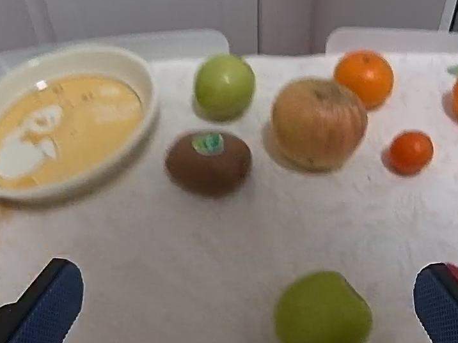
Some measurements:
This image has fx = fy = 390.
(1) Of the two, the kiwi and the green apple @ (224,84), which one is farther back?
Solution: the green apple
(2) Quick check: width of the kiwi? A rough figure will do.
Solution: 6cm
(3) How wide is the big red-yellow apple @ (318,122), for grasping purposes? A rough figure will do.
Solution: 7cm
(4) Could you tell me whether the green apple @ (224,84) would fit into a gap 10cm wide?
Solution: yes
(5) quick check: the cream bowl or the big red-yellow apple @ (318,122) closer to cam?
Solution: the big red-yellow apple
